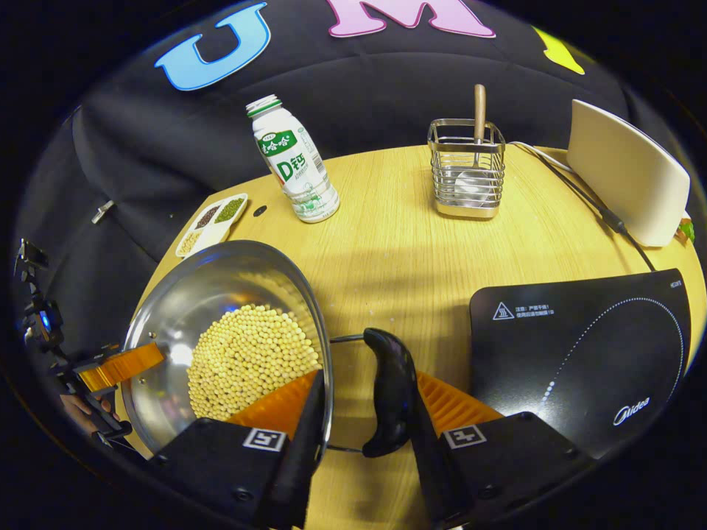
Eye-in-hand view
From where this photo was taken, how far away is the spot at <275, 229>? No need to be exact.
around 341 millimeters
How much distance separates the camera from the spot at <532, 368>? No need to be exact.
around 95 millimeters
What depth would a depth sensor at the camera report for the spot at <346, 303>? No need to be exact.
around 225 millimeters
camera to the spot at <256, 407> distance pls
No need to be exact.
around 86 millimeters
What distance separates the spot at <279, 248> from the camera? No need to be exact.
around 310 millimeters
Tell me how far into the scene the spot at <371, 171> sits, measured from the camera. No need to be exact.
around 371 millimeters
